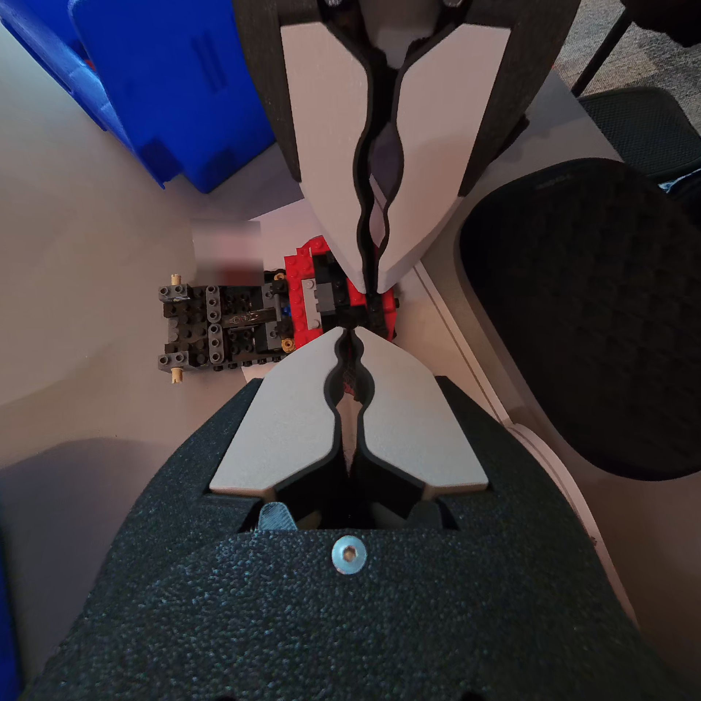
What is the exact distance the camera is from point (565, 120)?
21.1 cm

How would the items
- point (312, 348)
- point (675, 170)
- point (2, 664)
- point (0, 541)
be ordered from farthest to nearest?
point (675, 170) > point (0, 541) > point (2, 664) > point (312, 348)

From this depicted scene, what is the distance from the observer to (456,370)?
17.0cm

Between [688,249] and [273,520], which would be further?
[688,249]

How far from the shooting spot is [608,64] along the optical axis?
1.124 meters

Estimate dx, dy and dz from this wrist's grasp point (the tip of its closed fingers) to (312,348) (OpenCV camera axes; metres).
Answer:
(-0.014, 0.008, -0.034)

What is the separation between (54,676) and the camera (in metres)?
0.041

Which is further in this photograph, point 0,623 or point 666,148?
point 666,148

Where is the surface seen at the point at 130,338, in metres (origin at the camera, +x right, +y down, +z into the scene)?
(-0.135, -0.007, 0.180)

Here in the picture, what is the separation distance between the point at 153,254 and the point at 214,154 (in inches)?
2.95

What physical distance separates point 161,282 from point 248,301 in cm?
6.2

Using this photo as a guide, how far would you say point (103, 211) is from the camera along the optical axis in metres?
0.201

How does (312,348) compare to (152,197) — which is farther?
(152,197)

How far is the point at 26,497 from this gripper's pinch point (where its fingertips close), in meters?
0.198

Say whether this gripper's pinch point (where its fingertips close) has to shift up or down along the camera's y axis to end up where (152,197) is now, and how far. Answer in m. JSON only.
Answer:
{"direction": "up", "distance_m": 0.097}

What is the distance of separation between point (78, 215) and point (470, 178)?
250 mm

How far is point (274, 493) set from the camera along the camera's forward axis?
0.064m

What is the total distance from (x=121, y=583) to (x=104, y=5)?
178 mm

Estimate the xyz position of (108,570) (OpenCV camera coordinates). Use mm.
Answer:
(-43, 39, 52)

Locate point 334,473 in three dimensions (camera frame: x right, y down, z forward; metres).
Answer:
(-0.004, 0.031, 0.075)

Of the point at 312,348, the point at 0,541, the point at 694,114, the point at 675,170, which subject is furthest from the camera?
the point at 694,114

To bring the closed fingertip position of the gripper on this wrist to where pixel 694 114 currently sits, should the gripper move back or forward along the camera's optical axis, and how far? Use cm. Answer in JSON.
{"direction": "forward", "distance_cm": 91.6}

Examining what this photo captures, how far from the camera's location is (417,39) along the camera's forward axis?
0.092 m

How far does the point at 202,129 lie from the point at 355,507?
0.733 ft

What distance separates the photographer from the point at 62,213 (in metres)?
0.201

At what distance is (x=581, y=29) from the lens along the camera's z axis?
1179 millimetres

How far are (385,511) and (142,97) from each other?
229 millimetres
